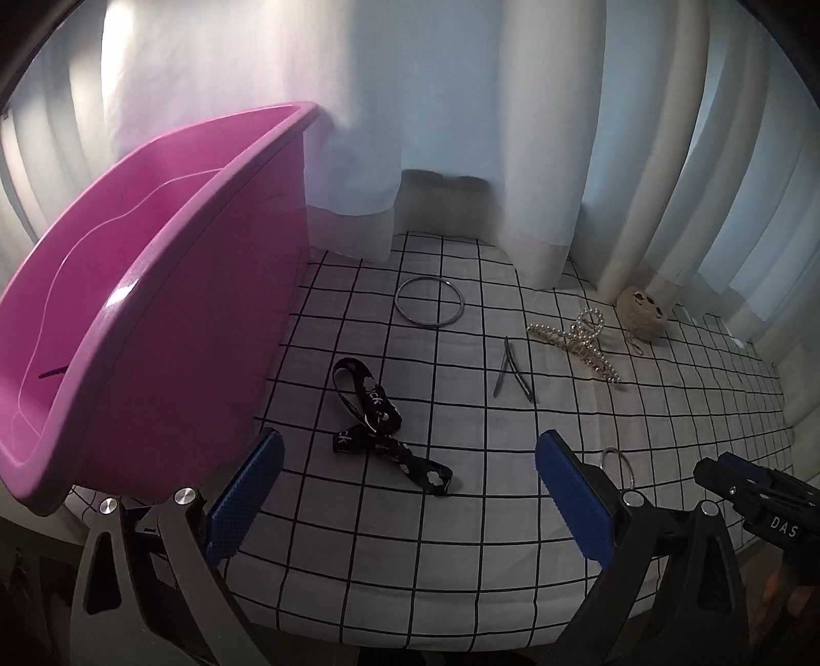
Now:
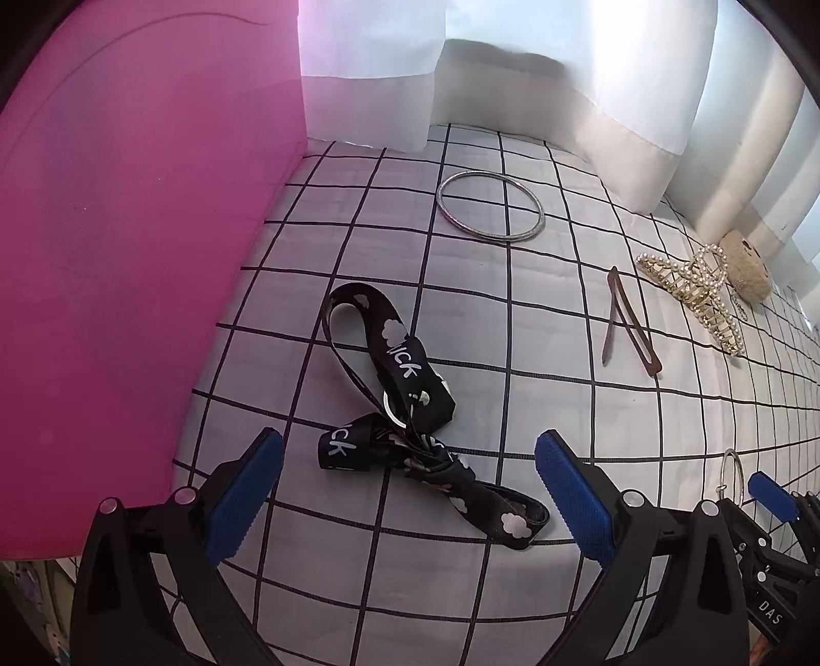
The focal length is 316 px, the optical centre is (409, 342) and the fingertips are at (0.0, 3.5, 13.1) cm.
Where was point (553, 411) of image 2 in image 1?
[459, 423]
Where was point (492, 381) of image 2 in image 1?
[423, 408]
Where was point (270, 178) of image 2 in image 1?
[288, 282]
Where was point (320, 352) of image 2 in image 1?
[329, 394]
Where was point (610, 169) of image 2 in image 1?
[519, 260]
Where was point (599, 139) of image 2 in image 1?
[510, 240]
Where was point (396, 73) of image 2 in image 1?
[368, 211]
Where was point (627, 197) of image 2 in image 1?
[532, 279]
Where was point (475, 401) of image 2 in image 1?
[413, 418]
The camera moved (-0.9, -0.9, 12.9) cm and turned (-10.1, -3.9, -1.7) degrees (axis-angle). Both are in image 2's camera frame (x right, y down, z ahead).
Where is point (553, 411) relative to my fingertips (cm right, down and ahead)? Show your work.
Same point in image 1: (459, 423)
Lens distortion: too large to triangulate
Estimated depth ≈ 13.6 cm
Right of the camera ≈ 6.8 cm
Down from the camera ≈ 3.2 cm
Offset = (right, down, depth) − fingertips = (6.8, 3.2, 13.6) − (0.0, 3.5, 13.1) = (6.8, -0.3, 0.5) cm
Between the fingers? no
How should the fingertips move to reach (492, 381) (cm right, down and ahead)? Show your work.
Same point in image 1: (423, 408)
Lens distortion: small
Corrected for the turn = (423, 408) rotated by (10.1, 3.9, 1.7) degrees = (443, 352)
Shift in x = 443 − 492 = -49 px
Pixels from centre = 443 − 409 = 34 px
Depth = (focal length × move right − pixels from centre × move ahead) ÷ shift = (316 × (-0.9) − 34 × 12.9) ÷ (-49) = (-284.4 − 438.6) ÷ (-49) = -723 ÷ (-49) = 14.8 cm
Right of the camera = (x − centre x) × depth ÷ focal length = (492 − 409) × 14.8 ÷ 316 = 3.9 cm
Down from the camera = (y − centre y) × depth ÷ focal length = (381 − 342) × 14.8 ÷ 316 = 1.8 cm
Offset = (right, down, depth) − fingertips = (3.9, 1.8, 14.8) − (0.0, 3.5, 13.1) = (3.9, -1.7, 1.7) cm
Between the fingers? no
